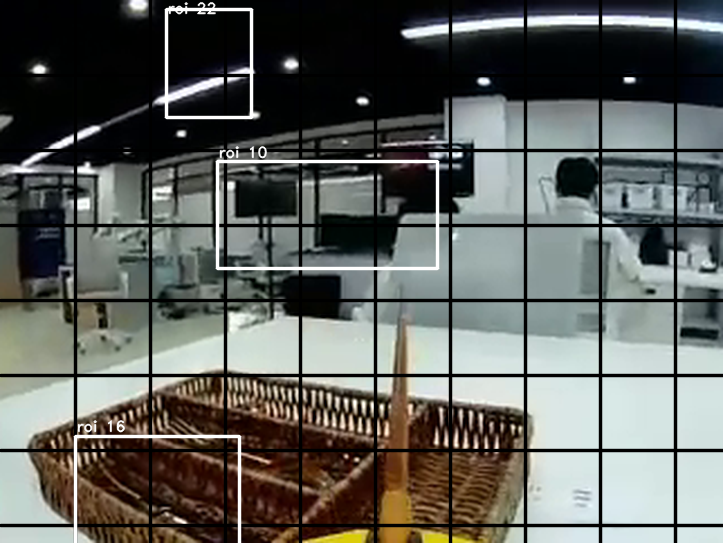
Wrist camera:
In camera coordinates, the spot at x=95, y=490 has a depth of 0.24 metres.
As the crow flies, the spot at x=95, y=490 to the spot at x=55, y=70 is 5.06 metres.
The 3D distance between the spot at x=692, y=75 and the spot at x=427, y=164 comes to 3.28 metres.
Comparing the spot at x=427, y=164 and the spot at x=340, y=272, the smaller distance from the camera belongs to the spot at x=427, y=164.
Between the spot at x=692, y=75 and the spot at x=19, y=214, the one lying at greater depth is the spot at x=19, y=214.
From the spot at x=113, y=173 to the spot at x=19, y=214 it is 1.44 metres.
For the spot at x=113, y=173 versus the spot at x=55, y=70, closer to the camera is the spot at x=55, y=70.
